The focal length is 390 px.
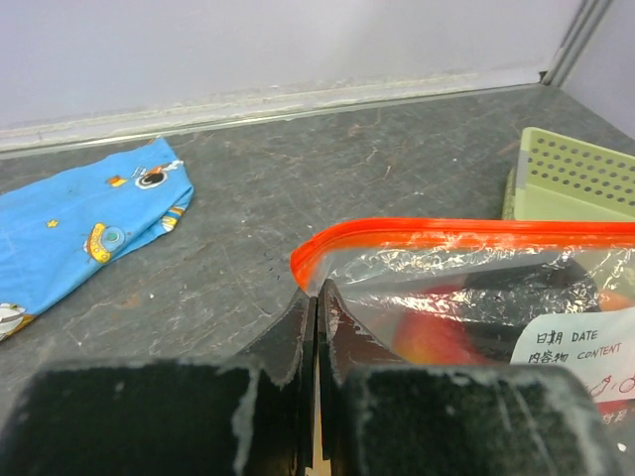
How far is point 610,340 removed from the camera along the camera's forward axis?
169 millimetres

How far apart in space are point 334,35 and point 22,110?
44.6 centimetres

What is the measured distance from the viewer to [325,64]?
624mm

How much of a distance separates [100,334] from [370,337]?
1.138 ft

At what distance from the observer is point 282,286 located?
1.342ft

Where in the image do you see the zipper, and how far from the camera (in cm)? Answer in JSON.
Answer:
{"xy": [446, 229], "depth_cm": 16.3}

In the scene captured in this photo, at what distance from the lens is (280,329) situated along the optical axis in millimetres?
96

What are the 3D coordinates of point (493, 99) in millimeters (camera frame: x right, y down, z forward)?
(320, -260, 724)

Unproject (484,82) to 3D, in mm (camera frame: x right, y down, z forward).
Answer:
(316, -304, 754)

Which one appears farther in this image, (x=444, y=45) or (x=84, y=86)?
(x=444, y=45)

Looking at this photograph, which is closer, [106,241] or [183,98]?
[106,241]

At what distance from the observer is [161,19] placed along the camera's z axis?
0.49m

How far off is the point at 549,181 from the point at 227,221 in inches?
17.74

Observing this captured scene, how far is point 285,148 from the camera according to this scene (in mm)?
562

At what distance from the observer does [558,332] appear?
0.16m

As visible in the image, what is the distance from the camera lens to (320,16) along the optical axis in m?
0.56

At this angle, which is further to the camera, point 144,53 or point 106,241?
point 144,53

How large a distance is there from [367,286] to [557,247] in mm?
85
